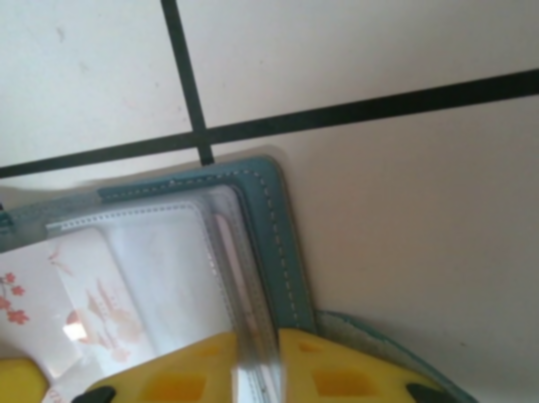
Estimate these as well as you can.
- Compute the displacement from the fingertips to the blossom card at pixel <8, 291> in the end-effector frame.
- It needs 3.0 inches left, 0.2 inches up and 0.7 inches forward.
